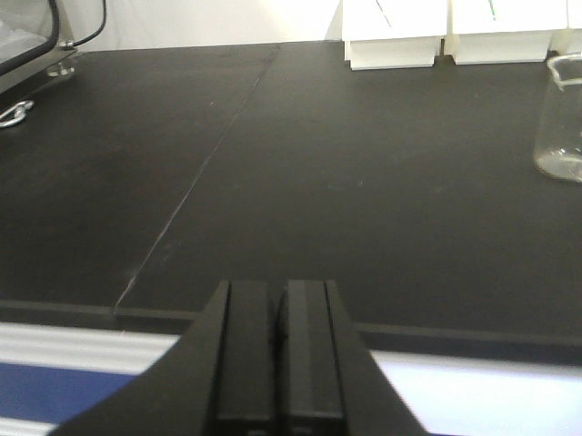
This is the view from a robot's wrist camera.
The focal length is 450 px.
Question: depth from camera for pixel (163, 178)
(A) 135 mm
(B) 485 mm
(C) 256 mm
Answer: (B) 485 mm

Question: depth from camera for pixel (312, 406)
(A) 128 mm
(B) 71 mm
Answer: (B) 71 mm

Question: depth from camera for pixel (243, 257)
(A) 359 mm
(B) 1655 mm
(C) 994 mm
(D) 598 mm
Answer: (A) 359 mm

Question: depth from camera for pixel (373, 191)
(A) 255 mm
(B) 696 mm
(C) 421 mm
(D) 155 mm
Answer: (C) 421 mm

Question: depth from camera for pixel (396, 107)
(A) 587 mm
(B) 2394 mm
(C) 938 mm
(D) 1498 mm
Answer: (A) 587 mm

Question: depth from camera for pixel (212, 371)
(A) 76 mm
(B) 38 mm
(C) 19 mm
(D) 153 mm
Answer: (A) 76 mm

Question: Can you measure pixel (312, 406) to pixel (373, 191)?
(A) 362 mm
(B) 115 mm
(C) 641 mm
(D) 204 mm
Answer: (A) 362 mm

